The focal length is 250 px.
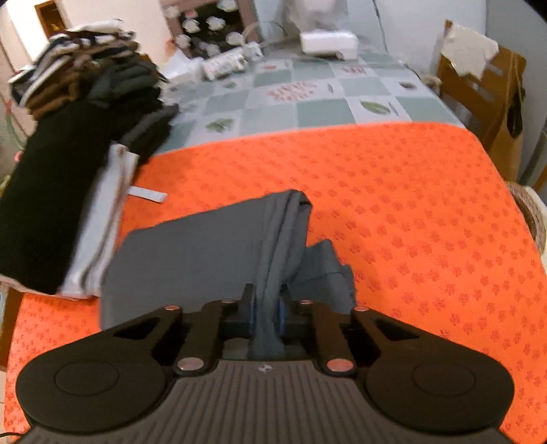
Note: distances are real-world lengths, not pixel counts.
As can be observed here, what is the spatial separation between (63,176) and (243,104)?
0.360 meters

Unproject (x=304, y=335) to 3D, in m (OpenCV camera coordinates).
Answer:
(0.013, 0.038, 0.085)

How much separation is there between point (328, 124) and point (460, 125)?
0.243m

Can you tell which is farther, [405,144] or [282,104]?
[282,104]

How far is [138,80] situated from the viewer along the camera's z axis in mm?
378

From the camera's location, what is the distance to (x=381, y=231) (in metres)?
0.241

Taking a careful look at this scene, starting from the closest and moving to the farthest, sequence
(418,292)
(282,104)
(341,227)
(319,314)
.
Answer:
1. (319,314)
2. (418,292)
3. (341,227)
4. (282,104)

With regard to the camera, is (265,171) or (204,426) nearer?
(204,426)

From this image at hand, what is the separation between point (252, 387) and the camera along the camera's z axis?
0.049m

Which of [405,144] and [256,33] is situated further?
[256,33]

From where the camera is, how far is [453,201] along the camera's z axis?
0.785 ft

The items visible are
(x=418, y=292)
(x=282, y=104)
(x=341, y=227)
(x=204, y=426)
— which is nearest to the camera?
(x=204, y=426)

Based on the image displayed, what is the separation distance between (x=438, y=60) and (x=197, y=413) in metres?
1.274

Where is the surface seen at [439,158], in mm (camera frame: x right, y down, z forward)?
(237, -99, 282)

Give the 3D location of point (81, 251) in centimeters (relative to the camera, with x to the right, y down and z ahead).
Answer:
(-23.4, 2.8, 25.9)

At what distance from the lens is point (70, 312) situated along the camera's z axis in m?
0.255

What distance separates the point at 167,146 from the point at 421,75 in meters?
0.955

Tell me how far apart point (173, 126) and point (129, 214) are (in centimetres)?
24.1

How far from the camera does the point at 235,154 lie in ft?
1.196

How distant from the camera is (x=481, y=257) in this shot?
0.636 feet

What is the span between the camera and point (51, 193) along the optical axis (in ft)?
0.753

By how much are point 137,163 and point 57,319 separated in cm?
29.4

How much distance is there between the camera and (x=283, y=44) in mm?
718
